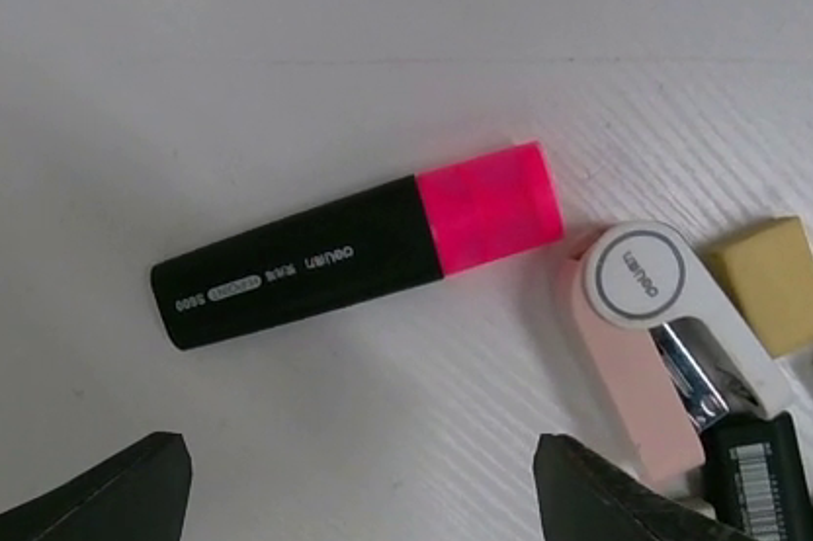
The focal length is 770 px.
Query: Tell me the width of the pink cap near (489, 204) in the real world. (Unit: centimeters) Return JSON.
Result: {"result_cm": 3.2}
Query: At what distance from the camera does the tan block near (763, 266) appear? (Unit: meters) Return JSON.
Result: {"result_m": 0.191}
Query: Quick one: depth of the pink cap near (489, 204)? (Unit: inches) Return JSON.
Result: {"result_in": 7.3}
